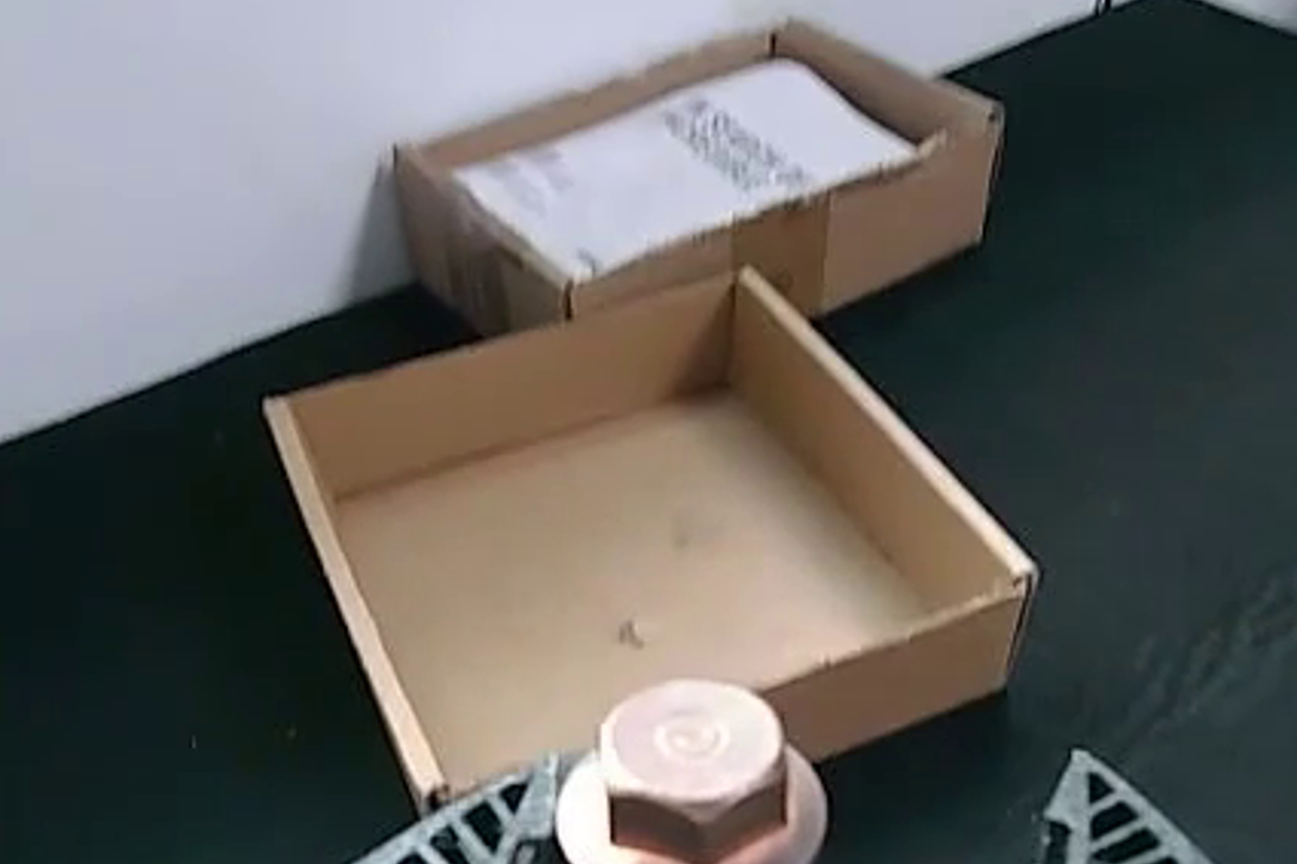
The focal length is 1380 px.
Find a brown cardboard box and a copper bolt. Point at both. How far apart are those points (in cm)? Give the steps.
Brown cardboard box: at (859, 239), depth: about 48.7 cm
Copper bolt: at (691, 819), depth: about 10.2 cm
Offset in the image plane: about 14.4 cm
Depth offset = 48.7 - 10.2 = 38.5 cm
Distance = sqrt(offset in the image plane^2 + depth offset^2) = sqrt(14.4^2 + 38.5^2) = 41.1 cm
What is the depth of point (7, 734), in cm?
34.4
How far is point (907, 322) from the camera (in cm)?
49.3
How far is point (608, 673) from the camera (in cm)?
36.1
